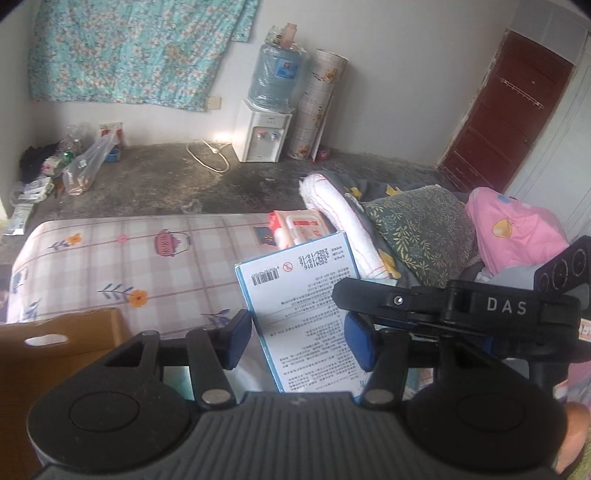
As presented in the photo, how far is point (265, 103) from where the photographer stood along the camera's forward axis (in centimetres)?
142.9

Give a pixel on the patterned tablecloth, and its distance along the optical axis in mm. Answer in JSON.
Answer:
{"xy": [122, 259], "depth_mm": 450}

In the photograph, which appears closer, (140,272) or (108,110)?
(140,272)

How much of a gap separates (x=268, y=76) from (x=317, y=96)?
1.238 feet

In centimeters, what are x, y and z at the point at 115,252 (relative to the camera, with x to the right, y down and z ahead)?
(-36.1, -0.1, 45.4)

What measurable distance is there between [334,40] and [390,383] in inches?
76.61

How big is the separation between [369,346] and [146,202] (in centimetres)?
138.8

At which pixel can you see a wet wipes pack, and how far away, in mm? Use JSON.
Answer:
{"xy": [301, 223], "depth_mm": 571}

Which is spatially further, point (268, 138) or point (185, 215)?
point (268, 138)

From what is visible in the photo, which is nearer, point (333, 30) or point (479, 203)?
point (479, 203)

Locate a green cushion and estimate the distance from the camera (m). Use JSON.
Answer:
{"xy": [421, 225], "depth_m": 0.614}

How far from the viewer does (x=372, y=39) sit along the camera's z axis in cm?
143.4

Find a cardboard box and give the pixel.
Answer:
[63,343]

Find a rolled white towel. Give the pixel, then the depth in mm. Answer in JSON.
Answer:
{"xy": [334, 214], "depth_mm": 595}

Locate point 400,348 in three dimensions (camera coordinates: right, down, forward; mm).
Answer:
(34, 32, 85)

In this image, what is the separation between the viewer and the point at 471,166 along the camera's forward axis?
2.308 metres

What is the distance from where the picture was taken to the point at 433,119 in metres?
2.172

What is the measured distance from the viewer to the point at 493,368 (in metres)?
0.063

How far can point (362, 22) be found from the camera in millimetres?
1315

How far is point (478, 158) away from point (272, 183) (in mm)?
2107

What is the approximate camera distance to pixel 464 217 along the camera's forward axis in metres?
0.767

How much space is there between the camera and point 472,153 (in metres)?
2.275
